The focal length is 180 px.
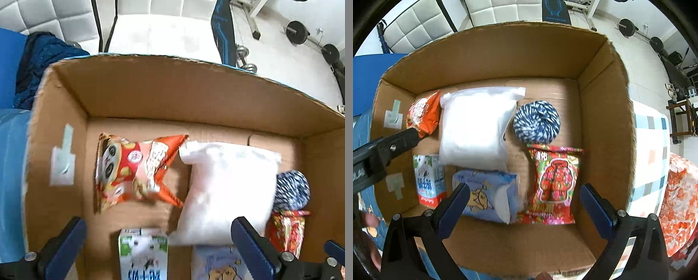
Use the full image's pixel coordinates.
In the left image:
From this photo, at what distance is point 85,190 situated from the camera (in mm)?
177

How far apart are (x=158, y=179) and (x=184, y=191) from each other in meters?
0.06

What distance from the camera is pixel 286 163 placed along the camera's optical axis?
0.23 metres

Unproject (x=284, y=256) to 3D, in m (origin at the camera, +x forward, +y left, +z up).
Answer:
(0.060, -0.055, -0.052)

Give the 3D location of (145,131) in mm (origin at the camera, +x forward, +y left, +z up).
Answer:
(203, 31, 10)

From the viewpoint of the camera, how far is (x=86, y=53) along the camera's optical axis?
506mm

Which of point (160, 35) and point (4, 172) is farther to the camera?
point (160, 35)

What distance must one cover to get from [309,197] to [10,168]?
38.1 centimetres

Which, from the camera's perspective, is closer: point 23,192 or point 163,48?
point 23,192

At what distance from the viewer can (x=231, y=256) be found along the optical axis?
0.17 m

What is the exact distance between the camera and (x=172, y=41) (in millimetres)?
616

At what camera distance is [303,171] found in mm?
235

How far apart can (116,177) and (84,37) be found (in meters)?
0.64

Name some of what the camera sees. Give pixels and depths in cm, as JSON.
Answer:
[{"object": "blue-white yarn ball", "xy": [291, 189], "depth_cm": 17.5}, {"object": "red floral packet", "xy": [287, 230], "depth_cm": 18.0}, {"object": "open cardboard box", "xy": [61, 102], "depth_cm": 12.2}, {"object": "milk carton", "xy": [143, 265], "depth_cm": 14.2}, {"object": "white plastic pouch", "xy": [224, 189], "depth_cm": 15.9}, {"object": "orange snack bag", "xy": [136, 168], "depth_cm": 14.7}]

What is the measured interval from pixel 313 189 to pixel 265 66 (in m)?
1.35

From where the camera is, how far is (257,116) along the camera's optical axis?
19.0 cm

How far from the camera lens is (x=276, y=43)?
138.7 centimetres

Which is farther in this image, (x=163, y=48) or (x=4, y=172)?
(x=163, y=48)
